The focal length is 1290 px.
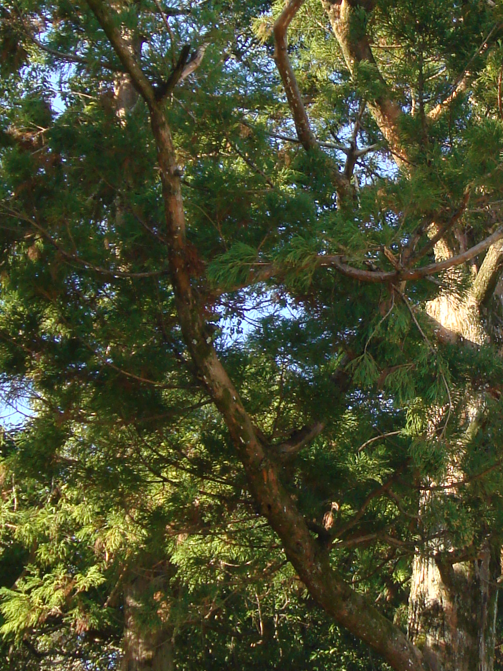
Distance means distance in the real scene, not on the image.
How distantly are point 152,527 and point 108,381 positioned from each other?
0.84 m

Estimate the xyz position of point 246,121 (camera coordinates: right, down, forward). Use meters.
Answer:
(-0.03, -1.19, 7.14)

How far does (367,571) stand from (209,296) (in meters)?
2.21

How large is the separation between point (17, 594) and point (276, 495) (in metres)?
2.91

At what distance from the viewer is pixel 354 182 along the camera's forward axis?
23.5 ft

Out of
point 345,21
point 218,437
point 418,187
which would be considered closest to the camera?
point 418,187

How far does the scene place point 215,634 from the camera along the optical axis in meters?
11.6

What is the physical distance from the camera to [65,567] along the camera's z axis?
363 inches

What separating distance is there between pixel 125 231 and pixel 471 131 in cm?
174

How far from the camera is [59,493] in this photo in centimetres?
782

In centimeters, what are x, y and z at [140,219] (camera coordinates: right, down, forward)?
(-52, -55, 611)

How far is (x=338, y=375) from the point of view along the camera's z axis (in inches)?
253

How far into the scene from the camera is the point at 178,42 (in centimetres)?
588

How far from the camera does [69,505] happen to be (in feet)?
24.4

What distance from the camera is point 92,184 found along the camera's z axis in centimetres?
622

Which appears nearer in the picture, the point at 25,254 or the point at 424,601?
the point at 25,254

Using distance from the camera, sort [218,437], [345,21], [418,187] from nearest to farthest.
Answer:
[418,187]
[218,437]
[345,21]

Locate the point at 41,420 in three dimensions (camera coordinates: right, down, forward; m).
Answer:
(-1.04, 0.42, 6.56)

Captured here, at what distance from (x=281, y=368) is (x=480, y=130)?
162 cm

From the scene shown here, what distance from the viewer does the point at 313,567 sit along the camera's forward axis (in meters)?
6.27

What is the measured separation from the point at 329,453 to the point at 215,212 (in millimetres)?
1441

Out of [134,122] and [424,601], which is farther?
[424,601]

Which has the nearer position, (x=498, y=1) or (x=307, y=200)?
(x=307, y=200)
